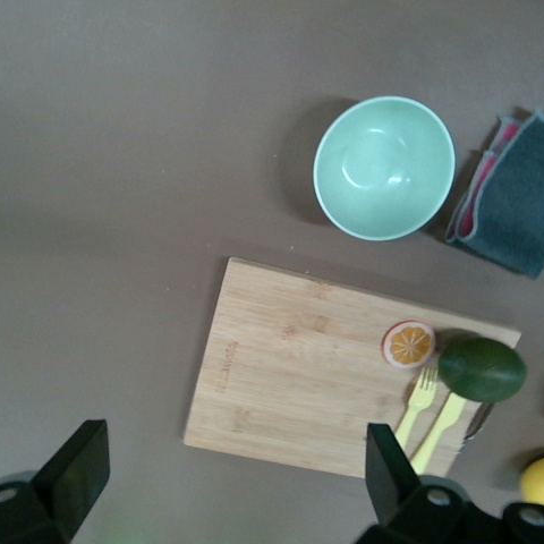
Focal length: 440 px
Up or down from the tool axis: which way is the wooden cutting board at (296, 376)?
down
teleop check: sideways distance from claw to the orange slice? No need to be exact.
right: 16 centimeters
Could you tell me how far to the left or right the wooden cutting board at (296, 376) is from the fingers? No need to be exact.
right: 4 centimeters
